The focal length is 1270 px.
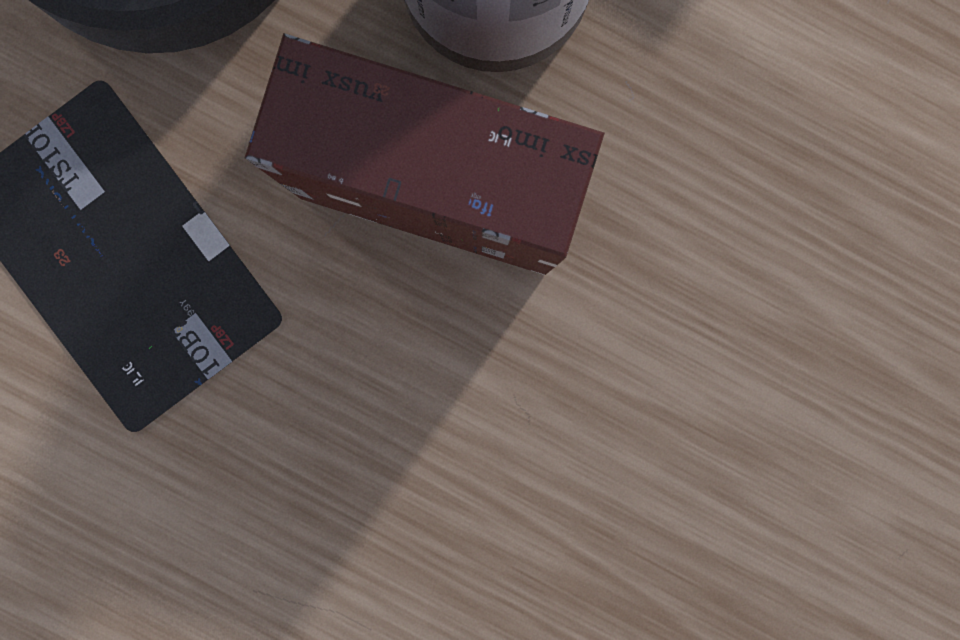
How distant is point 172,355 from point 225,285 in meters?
0.025

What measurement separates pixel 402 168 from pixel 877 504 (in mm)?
176

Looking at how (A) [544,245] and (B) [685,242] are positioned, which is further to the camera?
(B) [685,242]

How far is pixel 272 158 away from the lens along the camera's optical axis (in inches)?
10.64

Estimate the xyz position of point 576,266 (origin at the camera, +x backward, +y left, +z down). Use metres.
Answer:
(-0.357, -0.027, -0.015)

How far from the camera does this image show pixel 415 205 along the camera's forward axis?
270 millimetres

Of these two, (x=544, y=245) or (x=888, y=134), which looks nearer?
(x=544, y=245)

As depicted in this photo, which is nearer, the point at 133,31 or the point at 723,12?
the point at 133,31

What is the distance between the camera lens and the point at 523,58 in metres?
0.345

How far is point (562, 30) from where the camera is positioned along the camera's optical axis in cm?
33.4

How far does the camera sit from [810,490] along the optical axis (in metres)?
0.357

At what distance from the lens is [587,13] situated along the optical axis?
358 millimetres

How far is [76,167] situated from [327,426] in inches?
3.98

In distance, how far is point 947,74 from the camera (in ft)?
1.174

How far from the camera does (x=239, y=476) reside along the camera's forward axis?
35.7 centimetres

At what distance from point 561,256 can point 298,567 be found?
13.7 cm

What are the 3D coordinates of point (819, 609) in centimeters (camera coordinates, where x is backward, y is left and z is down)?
(-35.7, -9.5, 8.1)
